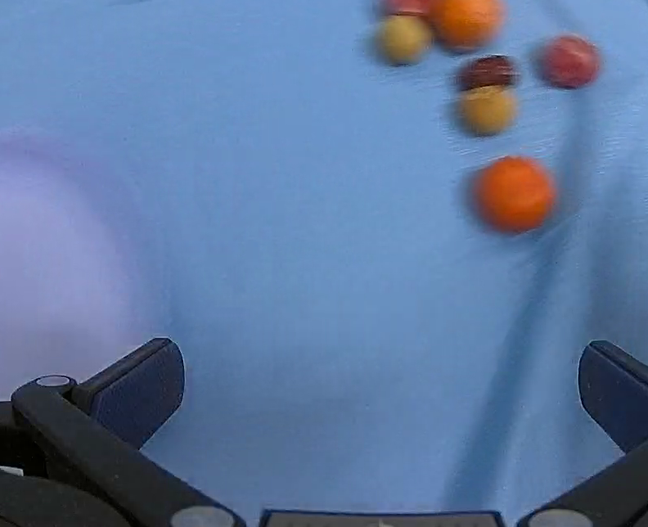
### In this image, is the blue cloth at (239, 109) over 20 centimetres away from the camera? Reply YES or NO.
YES

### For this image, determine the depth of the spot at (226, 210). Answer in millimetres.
Estimated at 294 millimetres.

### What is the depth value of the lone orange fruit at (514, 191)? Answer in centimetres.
Depth: 27.1 centimetres.

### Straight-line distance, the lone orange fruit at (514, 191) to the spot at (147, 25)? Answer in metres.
~0.235 metres

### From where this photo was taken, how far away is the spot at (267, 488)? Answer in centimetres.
It's about 24.5 centimetres away.

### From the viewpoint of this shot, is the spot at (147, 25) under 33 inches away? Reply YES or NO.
YES

